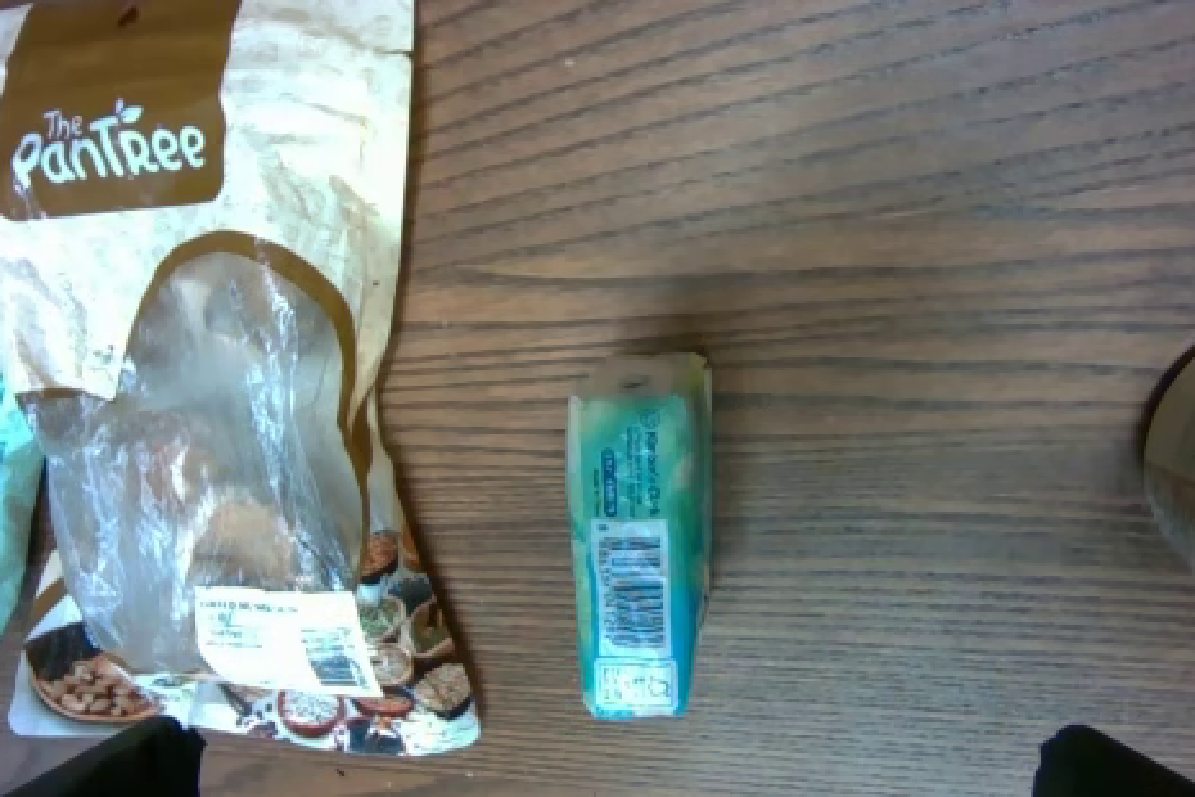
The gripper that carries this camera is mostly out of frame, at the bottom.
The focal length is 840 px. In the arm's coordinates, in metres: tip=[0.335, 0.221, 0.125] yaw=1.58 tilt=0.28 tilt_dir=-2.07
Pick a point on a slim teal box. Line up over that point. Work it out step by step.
Slim teal box: at (641, 541)
Going straight down, the gripper lands at: (763, 452)
Gap right in the picture ≈ -0.019 m
Gap up in the picture ≈ -0.007 m
Picture right, in the arm's axes = (cos(yaw), sin(yaw)) = (cos(1.58), sin(1.58)) = (-0.009, 1.000)
Picture up, in the arm's axes = (-sin(yaw), cos(yaw)) = (-1.000, -0.009)
Move = gap right · picture right + gap up · picture up = -0.019 · (-0.009, 1.000) + (-0.007) · (-1.000, -0.009) = (0.007, -0.019) m
Goal = tip + move = (0.335, 0.221) + (0.007, -0.019) = (0.342, 0.202) m
Length of the move = √(0.007² + (-0.019)²) = 0.02025 m
Lined up to begin with (within 0.02 m)? 0.02025 ≥ 0.02, so no
